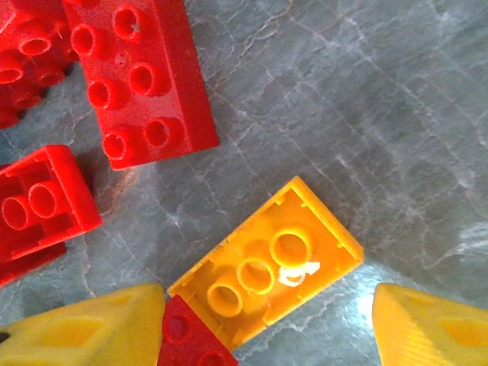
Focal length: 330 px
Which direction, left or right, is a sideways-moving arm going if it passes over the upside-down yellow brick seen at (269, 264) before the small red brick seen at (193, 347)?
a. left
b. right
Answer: a
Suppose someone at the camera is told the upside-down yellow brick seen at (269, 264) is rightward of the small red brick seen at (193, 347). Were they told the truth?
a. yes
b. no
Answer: a
